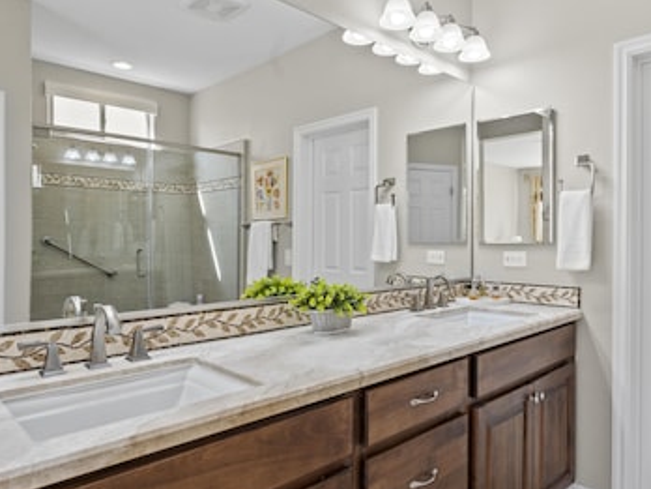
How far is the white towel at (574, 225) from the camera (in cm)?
234.0
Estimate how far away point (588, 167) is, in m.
2.34
